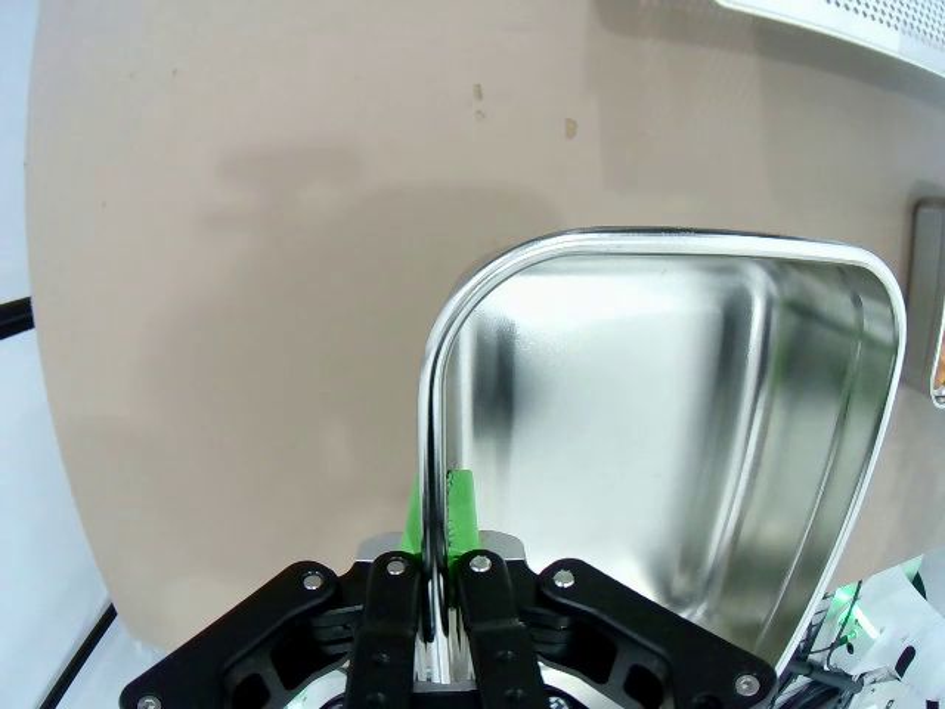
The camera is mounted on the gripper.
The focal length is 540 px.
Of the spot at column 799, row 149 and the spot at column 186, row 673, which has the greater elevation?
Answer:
the spot at column 186, row 673
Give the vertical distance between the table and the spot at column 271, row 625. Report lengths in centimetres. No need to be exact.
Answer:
~24 centimeters
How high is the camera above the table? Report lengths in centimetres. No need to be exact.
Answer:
~32 centimeters
